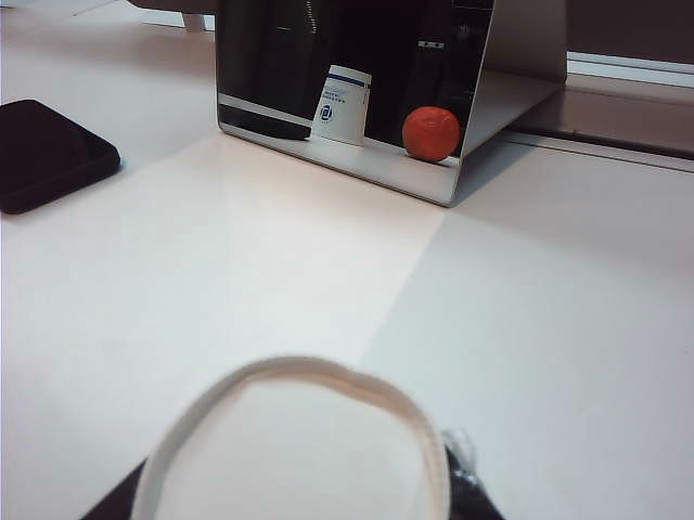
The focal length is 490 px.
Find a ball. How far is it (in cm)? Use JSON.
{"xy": [432, 127], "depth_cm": 28.3}
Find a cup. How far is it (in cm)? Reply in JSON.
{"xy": [343, 105], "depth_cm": 31.3}
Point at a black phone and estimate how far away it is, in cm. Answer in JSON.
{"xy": [51, 157], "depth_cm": 33.2}
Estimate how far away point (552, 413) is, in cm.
18.8
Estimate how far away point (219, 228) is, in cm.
28.4
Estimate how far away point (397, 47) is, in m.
0.28
